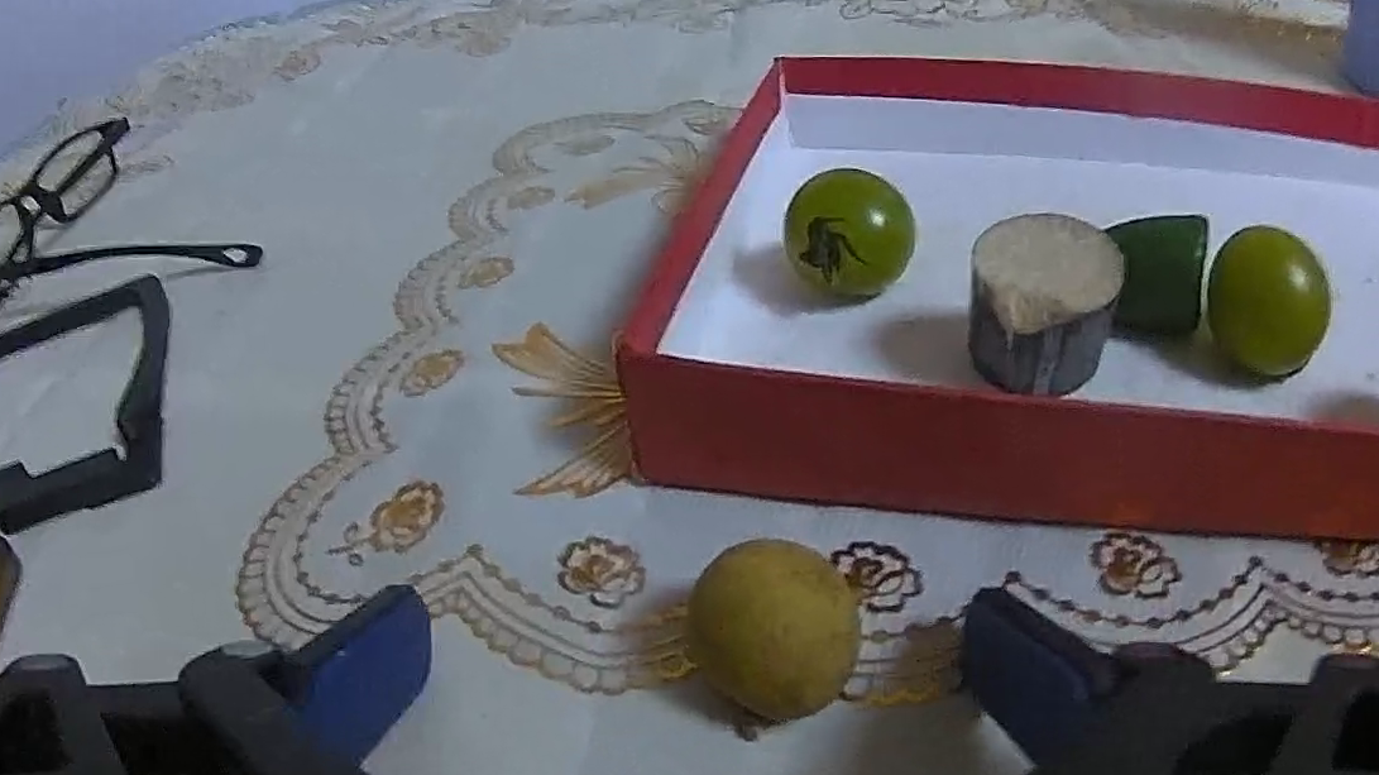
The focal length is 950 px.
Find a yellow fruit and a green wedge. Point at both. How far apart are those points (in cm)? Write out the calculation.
Yellow fruit: pixel (772, 627), depth ≈ 14.1 cm
Green wedge: pixel (1162, 273), depth ≈ 21.0 cm
Offset across the image ≈ 12.0 cm
Depth offset = 21.0 - 14.1 = 6.9 cm
Total distance = sqrt(offset across the image^2 + depth offset^2) = sqrt(12.0^2 + 6.9^2) = 13.8 cm
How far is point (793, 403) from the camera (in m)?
0.174
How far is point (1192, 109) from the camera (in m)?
0.294
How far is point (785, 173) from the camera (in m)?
0.314
